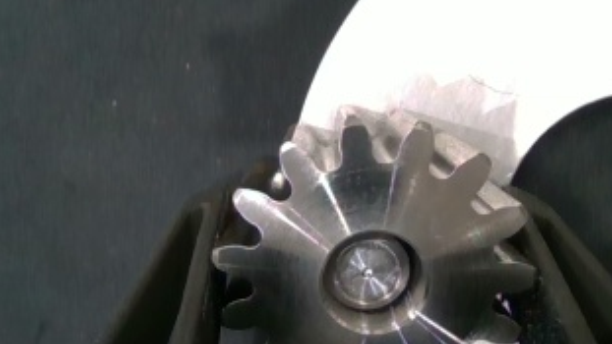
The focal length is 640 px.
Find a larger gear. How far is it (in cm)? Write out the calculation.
Location: (368, 293)
Edges: (250, 223), (505, 317)
Apparent span = √((505 - 250)² + (317 - 223)²) = 272 px
True span ≈ 4.4 cm
Depth = focal length × true span / apparent span = 640 × 4.4 / 272 = 10.4 cm
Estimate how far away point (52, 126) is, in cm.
12.9
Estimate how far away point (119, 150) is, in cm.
13.0
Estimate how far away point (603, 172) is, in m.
0.129
